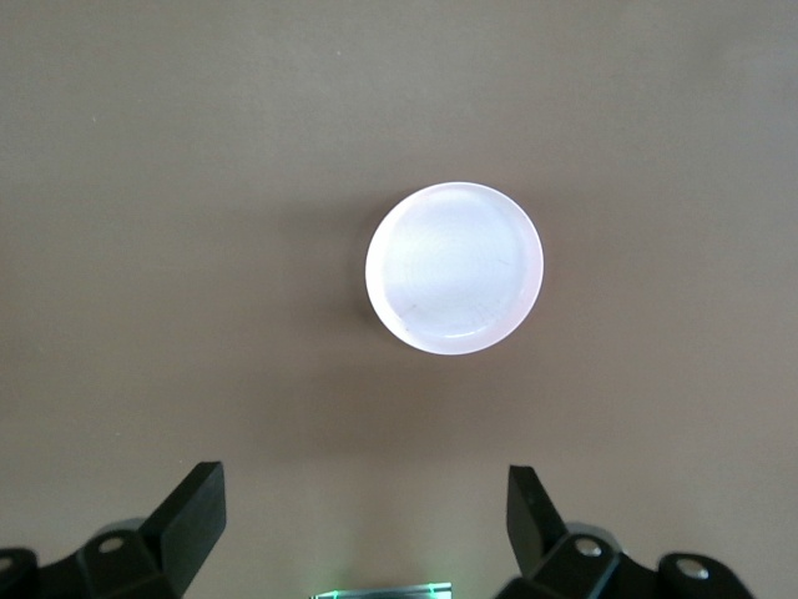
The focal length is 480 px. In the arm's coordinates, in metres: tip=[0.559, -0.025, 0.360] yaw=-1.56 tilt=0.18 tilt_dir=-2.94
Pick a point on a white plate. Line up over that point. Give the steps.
White plate: pixel (455, 267)
Where the gripper would land: (375, 260)
Offset right in the picture ≈ 0.085 m
Offset up in the picture ≈ -0.012 m
Picture right, in the arm's axes = (cos(yaw), sin(yaw)) = (cos(-1.56), sin(-1.56)) = (0.011, -1.000)
Picture up, in the arm's axes = (-sin(yaw), cos(yaw)) = (1.000, 0.011)
Move = offset right × picture right + offset up × picture up = 0.085 × (0.011, -1.000) + (-0.012) × (1.000, 0.011) = (-0.011, -0.085) m
New position = tip + move = (0.559, -0.025) + (-0.011, -0.085) = (0.548, -0.110) m
Length of the move = √((-0.011)² + (-0.085)²) = 0.086 m
Lined up before the move (within 0.02 m)? 0.086 ≥ 0.02, so no
